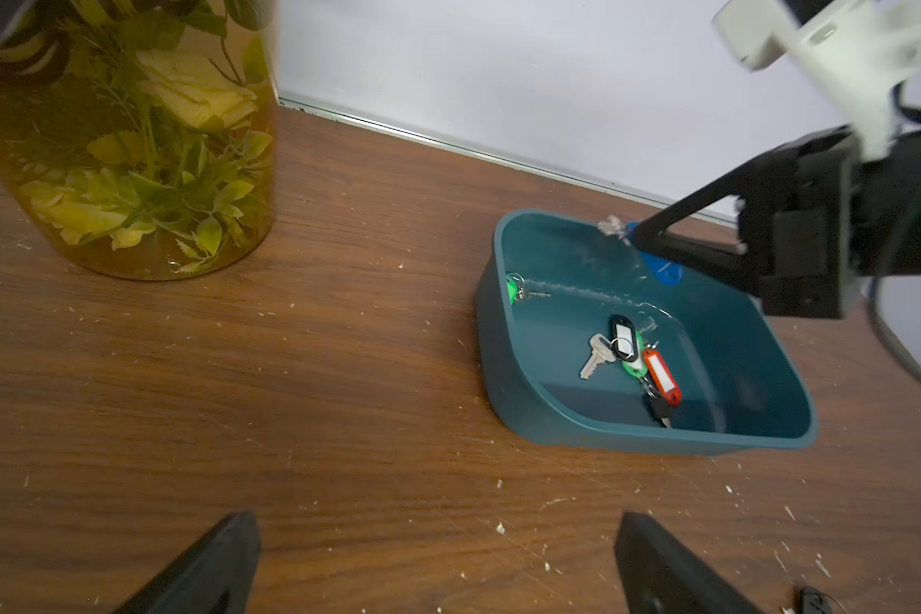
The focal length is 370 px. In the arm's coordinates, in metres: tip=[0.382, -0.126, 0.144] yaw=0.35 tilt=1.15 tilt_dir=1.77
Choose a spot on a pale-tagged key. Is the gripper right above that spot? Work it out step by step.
Pale-tagged key: at (601, 345)
Going straight down, the gripper lands at: (350, 567)
Offset right in the image ≈ 0.196 m
Offset up in the image ≈ 0.155 m
Image right, in the arm's axes = (cos(yaw), sin(yaw)) = (cos(0.35), sin(0.35)) = (0.939, 0.343)
Image up, in the arm's axes = (-sin(yaw), cos(yaw)) = (-0.343, 0.939)
Move = offset right · image right + offset up · image up = 0.196 · (0.939, 0.343) + 0.155 · (-0.343, 0.939) = (0.131, 0.213) m
Goal = tip + move = (0.382, -0.126) + (0.131, 0.213) = (0.513, 0.087) m
Length of the move = √(0.131² + 0.213²) = 0.250 m
Lined up (within 0.02 m)? 0.250 ≥ 0.02, so no
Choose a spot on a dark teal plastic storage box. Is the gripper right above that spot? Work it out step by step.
Dark teal plastic storage box: at (745, 406)
Going straight down, the gripper lands at: (350, 567)
Offset right in the image ≈ 0.312 m
Offset up in the image ≈ 0.111 m
Image right, in the arm's axes = (cos(yaw), sin(yaw)) = (cos(0.35), sin(0.35)) = (0.939, 0.343)
Image up, in the arm's axes = (-sin(yaw), cos(yaw)) = (-0.343, 0.939)
Move = offset right · image right + offset up · image up = 0.312 · (0.939, 0.343) + 0.111 · (-0.343, 0.939) = (0.255, 0.211) m
Goal = tip + move = (0.382, -0.126) + (0.255, 0.211) = (0.637, 0.085) m
Length of the move = √(0.255² + 0.211²) = 0.331 m
Lined up (within 0.02 m)? 0.331 ≥ 0.02, so no
